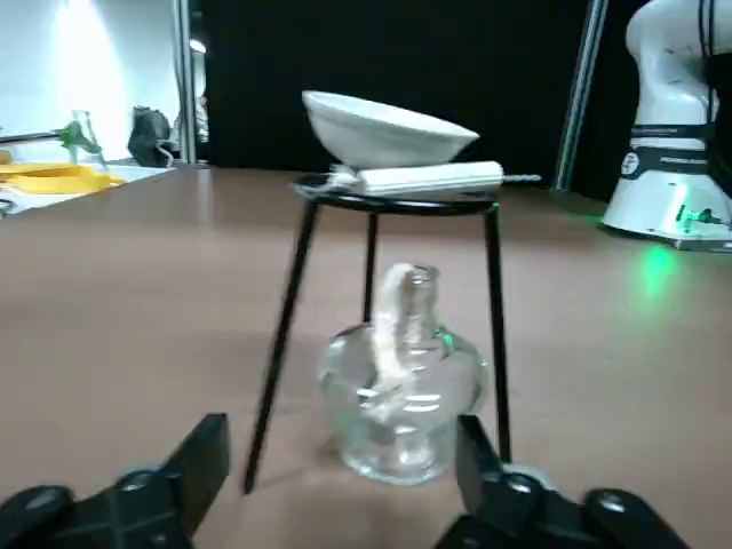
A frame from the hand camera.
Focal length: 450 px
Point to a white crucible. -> 383,127
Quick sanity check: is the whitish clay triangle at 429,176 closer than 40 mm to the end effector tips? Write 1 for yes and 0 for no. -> 0
